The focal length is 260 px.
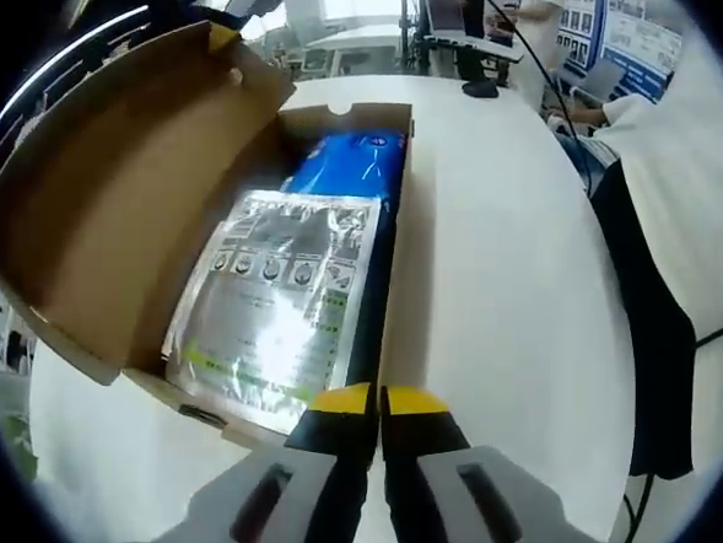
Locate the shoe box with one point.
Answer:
(395, 237)

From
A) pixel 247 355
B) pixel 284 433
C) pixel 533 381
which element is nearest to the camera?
pixel 284 433

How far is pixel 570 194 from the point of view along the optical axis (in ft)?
0.849

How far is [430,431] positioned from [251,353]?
101 mm

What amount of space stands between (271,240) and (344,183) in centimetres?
7.2

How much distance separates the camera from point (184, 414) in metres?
0.091

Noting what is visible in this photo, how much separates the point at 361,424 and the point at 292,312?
77mm

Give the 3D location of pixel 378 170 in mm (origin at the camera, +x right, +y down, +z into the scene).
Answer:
(14, -83, 201)

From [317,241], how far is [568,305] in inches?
8.95

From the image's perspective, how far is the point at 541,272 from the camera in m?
0.205

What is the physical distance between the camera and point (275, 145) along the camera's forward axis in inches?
9.85

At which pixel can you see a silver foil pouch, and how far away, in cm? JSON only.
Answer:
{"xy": [278, 299], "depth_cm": 14.5}

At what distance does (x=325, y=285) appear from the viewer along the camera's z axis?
0.146m

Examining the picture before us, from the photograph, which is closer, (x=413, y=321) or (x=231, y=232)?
(x=231, y=232)

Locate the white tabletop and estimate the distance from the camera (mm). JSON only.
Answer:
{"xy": [505, 291], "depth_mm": 200}

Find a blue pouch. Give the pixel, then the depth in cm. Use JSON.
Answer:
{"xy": [355, 160], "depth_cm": 21.2}

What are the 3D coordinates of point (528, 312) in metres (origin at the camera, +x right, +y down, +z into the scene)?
(0.142, 0.035, 0.187)

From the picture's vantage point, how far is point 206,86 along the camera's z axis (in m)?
0.158

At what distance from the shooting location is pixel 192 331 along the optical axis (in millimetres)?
137

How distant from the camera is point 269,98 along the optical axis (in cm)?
22.6

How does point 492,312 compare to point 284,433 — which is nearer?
point 284,433
